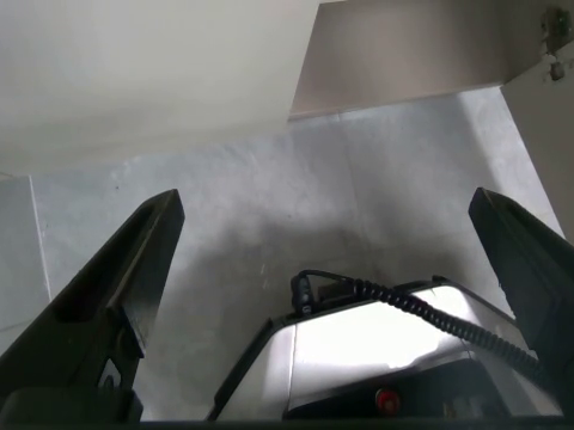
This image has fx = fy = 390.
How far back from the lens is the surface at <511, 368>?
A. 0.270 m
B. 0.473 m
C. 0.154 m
B

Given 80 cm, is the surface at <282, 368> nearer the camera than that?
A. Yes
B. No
A

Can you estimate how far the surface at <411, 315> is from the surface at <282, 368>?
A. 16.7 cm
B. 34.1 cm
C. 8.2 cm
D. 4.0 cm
A

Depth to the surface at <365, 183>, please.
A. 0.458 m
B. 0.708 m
B

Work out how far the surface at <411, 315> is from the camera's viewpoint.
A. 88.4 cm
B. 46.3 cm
B

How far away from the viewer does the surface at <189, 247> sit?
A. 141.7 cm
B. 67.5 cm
B

